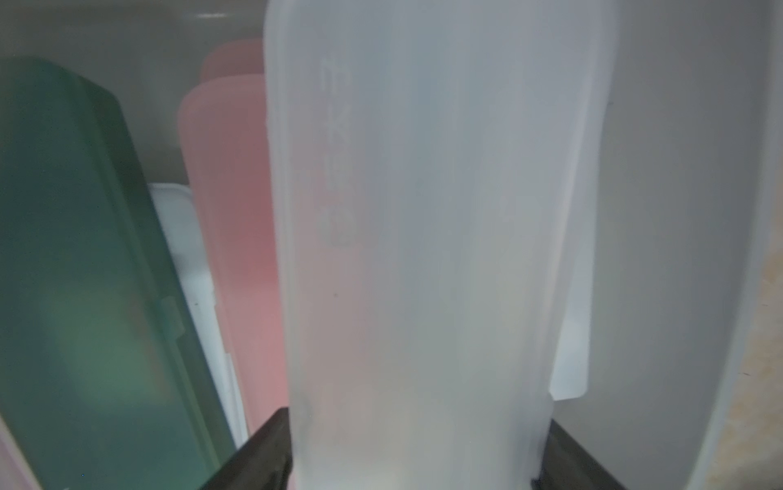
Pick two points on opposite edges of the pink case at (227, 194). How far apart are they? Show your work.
True size ~ 15.9 cm
Edge pixels: (219, 78), (244, 405)
Size in the image = sqrt((244 - 219)**2 + (405 - 78)**2) = 328 px
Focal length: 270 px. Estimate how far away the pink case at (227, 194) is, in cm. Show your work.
Distance from the camera = focal length * true size / size in the image = 270 * 15.9 / 328 = 13.1 cm
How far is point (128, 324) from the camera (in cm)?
12.3
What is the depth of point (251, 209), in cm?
13.5
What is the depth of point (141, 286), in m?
0.12
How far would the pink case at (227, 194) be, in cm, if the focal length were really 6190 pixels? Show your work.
Distance from the camera = focal length * true size / size in the image = 6190 * 15.9 / 328 = 300.1 cm
